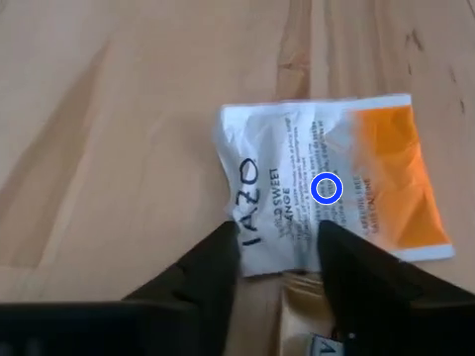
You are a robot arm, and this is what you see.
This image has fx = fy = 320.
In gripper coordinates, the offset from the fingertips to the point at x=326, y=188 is 1.1 centimetres right, 2.1 centimetres up and 1.1 centimetres back.
